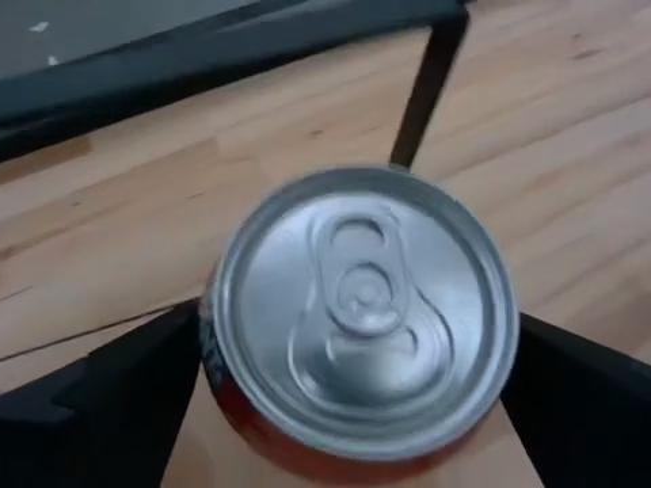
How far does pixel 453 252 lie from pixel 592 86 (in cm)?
31.6

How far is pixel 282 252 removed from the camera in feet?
0.28

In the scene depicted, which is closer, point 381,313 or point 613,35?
point 381,313

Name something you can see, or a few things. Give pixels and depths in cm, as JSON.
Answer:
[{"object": "orange-red Fanta can", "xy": [365, 305], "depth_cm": 8.0}]

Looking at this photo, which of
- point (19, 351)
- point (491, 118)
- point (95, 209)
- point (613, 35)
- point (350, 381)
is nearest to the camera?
point (350, 381)

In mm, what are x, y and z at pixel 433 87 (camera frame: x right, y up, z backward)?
(28, 41, -116)

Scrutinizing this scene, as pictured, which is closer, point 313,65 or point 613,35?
point 313,65

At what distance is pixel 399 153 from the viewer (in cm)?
14.4

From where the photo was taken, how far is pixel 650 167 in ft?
0.99

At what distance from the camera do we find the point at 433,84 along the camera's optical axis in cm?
11.5

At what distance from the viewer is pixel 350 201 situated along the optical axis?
0.291 ft

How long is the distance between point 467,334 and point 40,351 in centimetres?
19.6

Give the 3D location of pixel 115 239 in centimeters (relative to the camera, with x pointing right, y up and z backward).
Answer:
(-12.3, 0.3, -25.3)

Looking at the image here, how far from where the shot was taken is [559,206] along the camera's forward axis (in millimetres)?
285

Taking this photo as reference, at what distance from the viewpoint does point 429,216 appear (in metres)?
0.09

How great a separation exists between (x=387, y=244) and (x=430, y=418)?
0.03 metres

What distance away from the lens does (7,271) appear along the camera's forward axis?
240 mm

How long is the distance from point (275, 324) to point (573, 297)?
0.783 ft
